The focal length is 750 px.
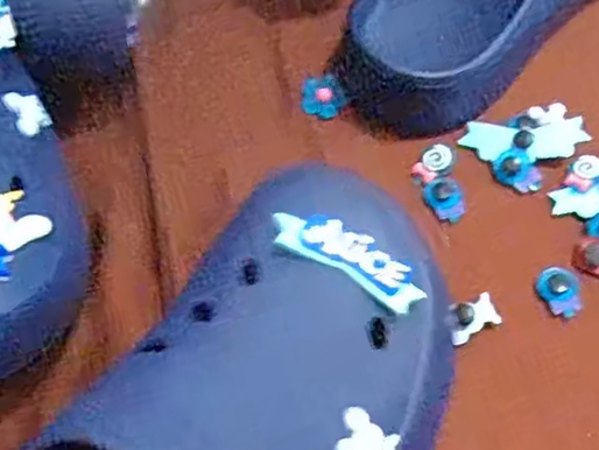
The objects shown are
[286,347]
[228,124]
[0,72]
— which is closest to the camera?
[286,347]

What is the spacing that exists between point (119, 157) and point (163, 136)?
0.088 ft

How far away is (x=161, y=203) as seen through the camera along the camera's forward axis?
0.395 meters

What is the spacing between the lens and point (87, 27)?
0.384 meters

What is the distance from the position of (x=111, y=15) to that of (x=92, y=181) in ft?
0.280

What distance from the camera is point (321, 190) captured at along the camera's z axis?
12.67 inches

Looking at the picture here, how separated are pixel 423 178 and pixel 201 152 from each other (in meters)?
0.121

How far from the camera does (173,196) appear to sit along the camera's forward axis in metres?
0.397

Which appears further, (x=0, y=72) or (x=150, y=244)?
(x=150, y=244)

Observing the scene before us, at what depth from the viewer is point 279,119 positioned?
1.385 ft

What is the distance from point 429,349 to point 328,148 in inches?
5.93

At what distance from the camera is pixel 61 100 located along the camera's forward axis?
378 mm

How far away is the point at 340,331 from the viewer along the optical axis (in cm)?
28.8

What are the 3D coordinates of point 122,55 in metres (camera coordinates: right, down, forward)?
(-0.093, -0.089, 0.404)

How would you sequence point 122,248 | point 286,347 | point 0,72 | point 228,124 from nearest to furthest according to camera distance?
point 286,347 < point 0,72 < point 122,248 < point 228,124

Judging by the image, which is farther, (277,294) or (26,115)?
(26,115)

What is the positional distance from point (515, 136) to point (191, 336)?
21.6 cm

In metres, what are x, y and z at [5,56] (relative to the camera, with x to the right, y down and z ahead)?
(-0.132, -0.076, 0.347)

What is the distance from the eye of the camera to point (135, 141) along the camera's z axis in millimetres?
412

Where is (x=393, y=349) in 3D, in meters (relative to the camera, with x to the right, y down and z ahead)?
(0.036, 0.048, 0.290)

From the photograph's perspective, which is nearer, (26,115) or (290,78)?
(26,115)

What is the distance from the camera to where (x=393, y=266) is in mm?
297

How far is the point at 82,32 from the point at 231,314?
0.183m
